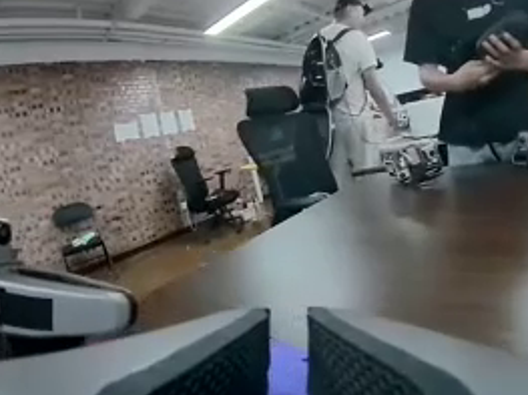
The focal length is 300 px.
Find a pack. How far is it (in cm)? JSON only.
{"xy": [324, 83], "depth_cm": 185.4}
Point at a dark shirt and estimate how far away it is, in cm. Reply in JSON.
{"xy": [458, 9], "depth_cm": 81.4}
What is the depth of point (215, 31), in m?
3.461
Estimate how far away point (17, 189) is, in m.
2.549
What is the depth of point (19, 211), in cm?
253.7
